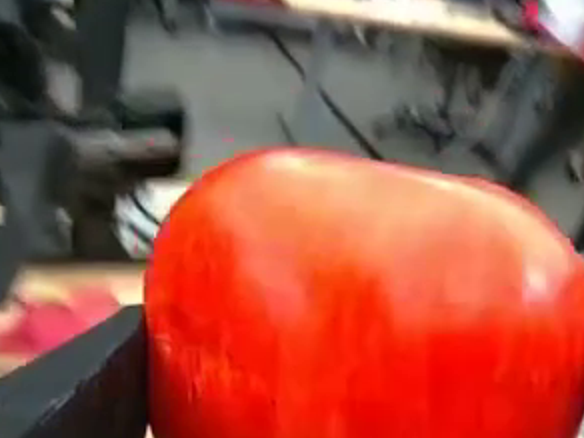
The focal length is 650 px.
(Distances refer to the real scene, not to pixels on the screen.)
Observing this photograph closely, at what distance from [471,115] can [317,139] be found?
96.4cm

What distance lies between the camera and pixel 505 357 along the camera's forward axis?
8.1 cm

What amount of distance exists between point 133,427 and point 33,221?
20.9cm

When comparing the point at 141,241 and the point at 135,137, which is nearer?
the point at 135,137

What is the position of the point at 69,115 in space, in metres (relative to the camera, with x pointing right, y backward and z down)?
(-0.103, -0.300, -0.048)

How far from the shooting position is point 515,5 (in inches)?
120.04

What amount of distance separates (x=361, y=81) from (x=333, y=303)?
407.2cm

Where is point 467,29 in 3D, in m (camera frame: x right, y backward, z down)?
(0.718, -2.639, -0.780)

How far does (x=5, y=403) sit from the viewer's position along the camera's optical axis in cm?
7.0

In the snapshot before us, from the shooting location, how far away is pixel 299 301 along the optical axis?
0.268 feet

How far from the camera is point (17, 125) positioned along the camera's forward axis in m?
0.280

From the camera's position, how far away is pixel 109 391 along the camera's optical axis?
8.5 cm

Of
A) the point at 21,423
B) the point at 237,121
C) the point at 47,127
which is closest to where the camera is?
the point at 21,423

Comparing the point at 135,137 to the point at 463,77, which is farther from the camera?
the point at 463,77

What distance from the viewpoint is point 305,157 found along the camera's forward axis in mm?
97

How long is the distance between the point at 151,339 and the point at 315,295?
29 mm

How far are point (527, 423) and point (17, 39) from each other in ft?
0.819

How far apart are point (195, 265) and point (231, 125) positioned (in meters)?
3.058

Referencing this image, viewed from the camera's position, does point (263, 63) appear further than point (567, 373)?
Yes

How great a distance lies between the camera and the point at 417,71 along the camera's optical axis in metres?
3.804

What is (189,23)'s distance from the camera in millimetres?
4387

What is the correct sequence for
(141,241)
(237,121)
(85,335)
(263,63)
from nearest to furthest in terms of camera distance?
1. (85,335)
2. (141,241)
3. (237,121)
4. (263,63)

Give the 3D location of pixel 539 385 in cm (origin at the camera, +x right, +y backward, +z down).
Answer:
(3.2, -8.2, 2.1)
